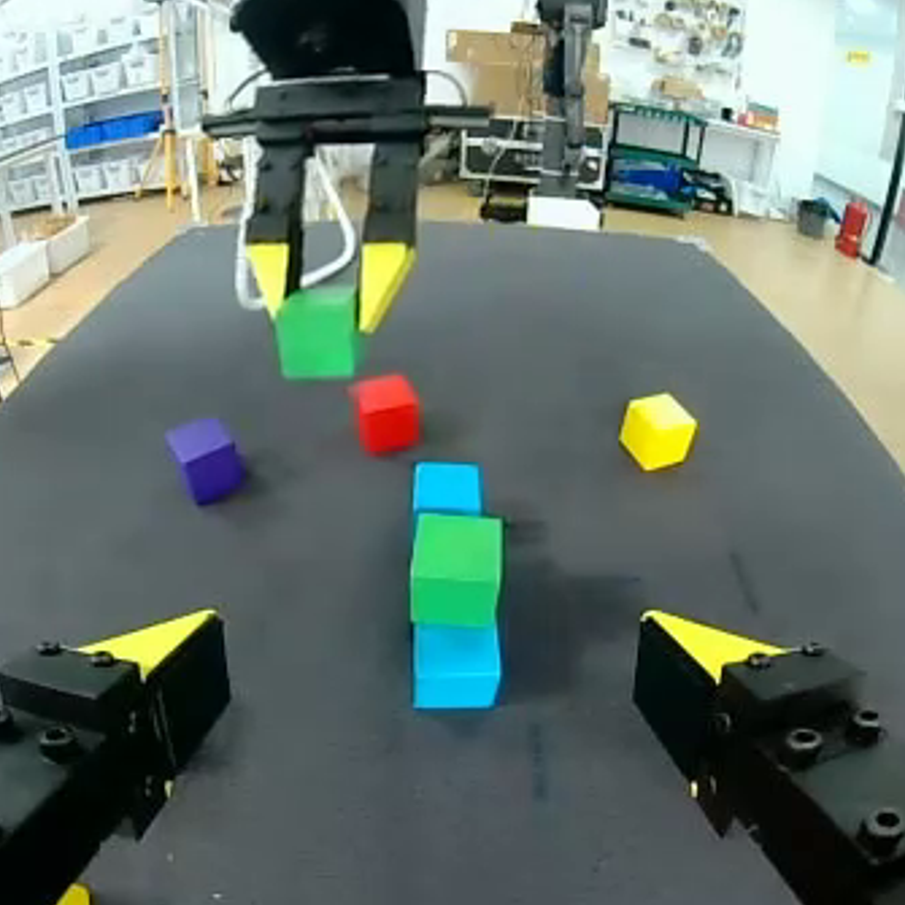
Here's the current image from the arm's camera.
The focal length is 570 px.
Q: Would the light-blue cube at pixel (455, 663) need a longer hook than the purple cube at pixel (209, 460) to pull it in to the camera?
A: no
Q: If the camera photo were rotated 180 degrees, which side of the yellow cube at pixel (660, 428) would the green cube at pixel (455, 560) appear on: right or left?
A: right
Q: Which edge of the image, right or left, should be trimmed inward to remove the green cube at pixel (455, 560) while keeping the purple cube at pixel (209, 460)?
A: right
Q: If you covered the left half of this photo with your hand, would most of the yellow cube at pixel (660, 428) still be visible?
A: yes
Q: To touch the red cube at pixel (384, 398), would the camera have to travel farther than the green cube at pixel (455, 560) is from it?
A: yes
